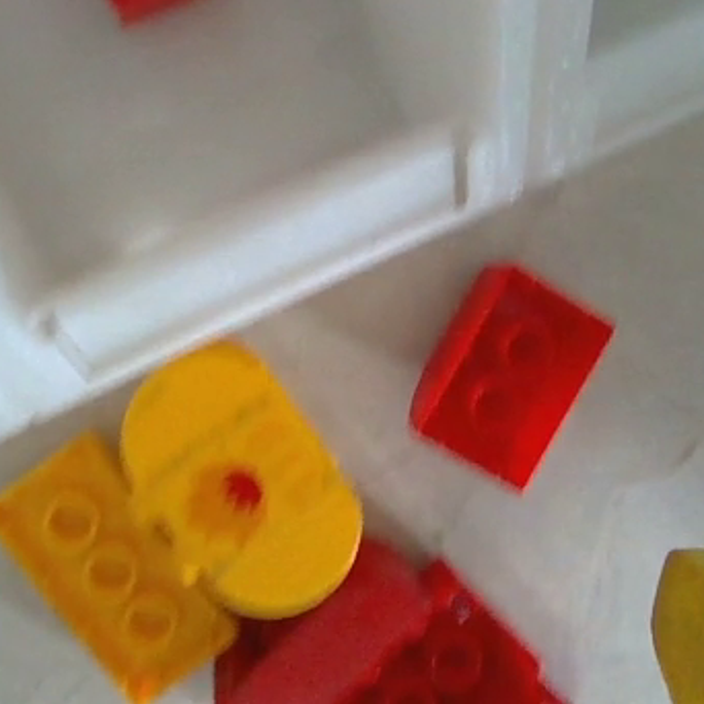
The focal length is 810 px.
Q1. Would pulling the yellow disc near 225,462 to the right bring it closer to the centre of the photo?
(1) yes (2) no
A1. (1)

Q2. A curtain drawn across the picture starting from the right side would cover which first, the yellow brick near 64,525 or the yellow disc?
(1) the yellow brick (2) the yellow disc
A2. (2)

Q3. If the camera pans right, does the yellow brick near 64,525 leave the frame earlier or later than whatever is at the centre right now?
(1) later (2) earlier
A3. (2)

